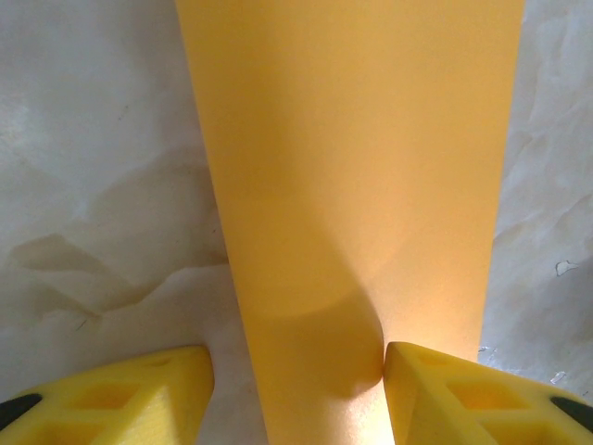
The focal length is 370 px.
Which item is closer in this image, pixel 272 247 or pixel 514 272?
pixel 272 247

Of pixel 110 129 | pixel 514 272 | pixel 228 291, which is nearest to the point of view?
pixel 110 129

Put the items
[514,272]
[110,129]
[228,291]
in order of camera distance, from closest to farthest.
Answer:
[110,129] → [228,291] → [514,272]

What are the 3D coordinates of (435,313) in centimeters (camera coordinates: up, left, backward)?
(-2.7, -4.5, -11.3)

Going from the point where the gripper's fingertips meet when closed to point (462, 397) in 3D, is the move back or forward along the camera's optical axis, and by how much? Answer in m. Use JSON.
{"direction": "back", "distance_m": 0.021}

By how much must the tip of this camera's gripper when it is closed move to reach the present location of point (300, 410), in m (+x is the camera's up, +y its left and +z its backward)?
(-0.017, -0.002, -0.008)

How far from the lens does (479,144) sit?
9.9 cm

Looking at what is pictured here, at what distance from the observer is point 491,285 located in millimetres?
130

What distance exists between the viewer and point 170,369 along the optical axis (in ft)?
0.24

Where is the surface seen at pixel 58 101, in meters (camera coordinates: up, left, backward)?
(0.021, 0.039, -0.061)

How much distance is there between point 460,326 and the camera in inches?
4.90

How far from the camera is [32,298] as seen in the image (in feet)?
0.23

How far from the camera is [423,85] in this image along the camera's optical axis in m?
0.08

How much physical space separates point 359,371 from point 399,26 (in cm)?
8.6

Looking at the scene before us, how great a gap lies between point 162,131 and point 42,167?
0.84 inches

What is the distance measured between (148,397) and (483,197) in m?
0.10

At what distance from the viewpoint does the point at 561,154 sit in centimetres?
12.1

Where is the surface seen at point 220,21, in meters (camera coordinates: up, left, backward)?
(0.036, 0.012, -0.064)

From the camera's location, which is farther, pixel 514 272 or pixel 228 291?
pixel 514 272

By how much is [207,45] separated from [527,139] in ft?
0.33

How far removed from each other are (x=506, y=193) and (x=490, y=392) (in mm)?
70

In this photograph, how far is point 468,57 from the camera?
0.287ft

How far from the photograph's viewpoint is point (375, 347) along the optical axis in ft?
0.33

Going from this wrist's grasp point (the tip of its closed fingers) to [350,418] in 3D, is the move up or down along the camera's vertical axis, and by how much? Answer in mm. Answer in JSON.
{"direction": "down", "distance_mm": 22}

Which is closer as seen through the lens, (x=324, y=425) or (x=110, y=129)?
(x=110, y=129)

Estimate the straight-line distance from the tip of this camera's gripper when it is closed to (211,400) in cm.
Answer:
2.5
